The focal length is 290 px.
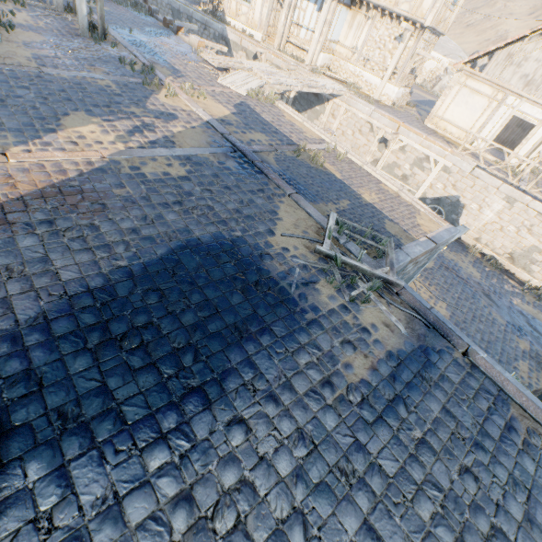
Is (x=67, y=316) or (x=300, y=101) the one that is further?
(x=300, y=101)

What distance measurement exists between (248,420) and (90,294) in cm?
245

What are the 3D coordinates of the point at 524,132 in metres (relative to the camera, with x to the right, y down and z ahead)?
(16.82, -9.12, 19.67)

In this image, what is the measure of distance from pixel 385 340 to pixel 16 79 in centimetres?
960

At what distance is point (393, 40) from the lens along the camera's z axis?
1770 cm

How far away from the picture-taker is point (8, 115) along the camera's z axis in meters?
5.74

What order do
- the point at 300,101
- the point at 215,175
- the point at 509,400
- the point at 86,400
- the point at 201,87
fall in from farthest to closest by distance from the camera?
the point at 300,101 → the point at 201,87 → the point at 215,175 → the point at 509,400 → the point at 86,400

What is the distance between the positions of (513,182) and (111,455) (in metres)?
18.1

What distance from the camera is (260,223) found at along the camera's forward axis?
5787mm

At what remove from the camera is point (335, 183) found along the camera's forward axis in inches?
324

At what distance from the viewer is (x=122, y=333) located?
3.42 meters

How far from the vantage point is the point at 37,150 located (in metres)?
5.27

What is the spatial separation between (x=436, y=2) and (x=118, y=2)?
16.3 metres

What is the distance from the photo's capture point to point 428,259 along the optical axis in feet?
29.2

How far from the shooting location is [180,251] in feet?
15.1

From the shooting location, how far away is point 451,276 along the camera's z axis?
43.1 feet

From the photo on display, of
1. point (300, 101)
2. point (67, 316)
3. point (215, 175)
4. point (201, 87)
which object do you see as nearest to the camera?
point (67, 316)

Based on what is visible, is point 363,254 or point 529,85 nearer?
point 363,254

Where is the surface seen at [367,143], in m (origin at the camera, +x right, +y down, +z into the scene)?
(5.62, -7.42, 17.28)

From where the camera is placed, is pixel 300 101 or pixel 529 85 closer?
pixel 529 85

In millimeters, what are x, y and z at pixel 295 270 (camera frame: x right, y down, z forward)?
(431, -11, 5126)

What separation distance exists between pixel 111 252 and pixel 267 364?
8.82 feet

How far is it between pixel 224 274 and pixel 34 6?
14.0 meters
